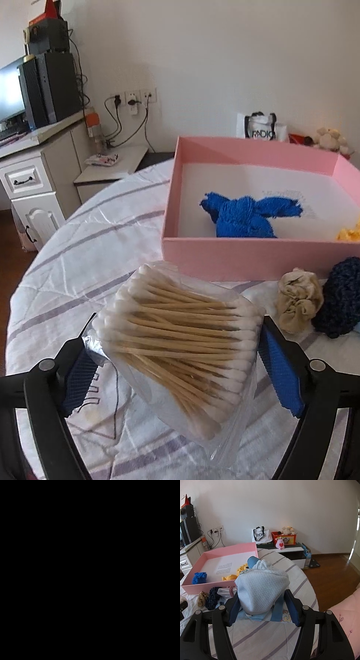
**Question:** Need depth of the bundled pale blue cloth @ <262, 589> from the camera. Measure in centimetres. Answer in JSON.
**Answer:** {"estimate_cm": 8.6}

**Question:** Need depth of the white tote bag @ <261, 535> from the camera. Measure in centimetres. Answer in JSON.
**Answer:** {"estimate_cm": 111.6}

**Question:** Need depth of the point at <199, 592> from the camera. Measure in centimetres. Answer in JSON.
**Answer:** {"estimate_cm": 19.7}

